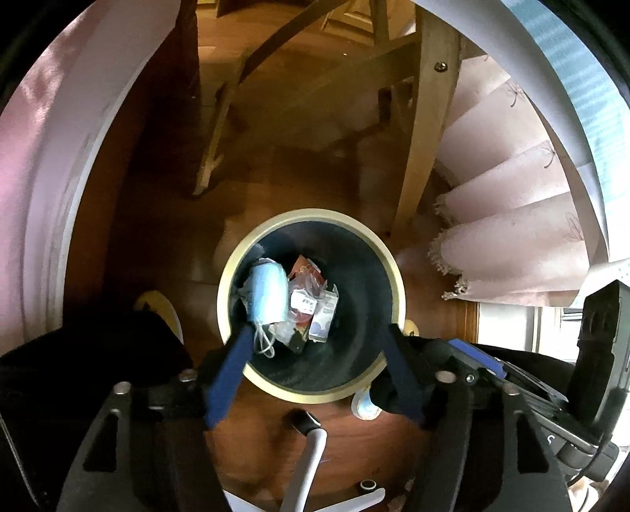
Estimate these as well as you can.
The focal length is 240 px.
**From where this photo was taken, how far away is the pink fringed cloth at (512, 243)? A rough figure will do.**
36 cm

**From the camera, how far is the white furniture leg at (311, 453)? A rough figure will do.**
40 cm

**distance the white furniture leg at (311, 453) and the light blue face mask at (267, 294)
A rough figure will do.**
36 cm

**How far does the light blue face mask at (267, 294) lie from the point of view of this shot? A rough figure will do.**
36 cm

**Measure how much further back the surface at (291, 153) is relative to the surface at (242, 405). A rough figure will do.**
12 cm

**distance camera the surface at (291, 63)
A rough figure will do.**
62 cm

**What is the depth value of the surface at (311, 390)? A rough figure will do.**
28 cm

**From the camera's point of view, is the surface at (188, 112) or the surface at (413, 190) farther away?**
The surface at (188, 112)

